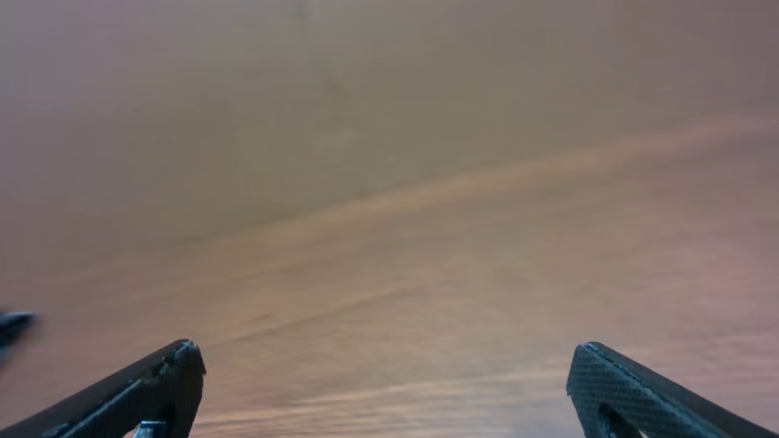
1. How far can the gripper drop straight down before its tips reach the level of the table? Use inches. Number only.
7.2
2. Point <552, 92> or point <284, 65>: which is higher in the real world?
point <284, 65>
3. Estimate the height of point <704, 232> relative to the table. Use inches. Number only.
0.0
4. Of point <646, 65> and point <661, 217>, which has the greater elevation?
point <646, 65>
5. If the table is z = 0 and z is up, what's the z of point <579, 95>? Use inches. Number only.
2.9
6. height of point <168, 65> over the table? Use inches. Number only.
10.8
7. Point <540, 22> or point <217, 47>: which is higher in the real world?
point <217, 47>
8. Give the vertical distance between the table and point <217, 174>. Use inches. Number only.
4.1
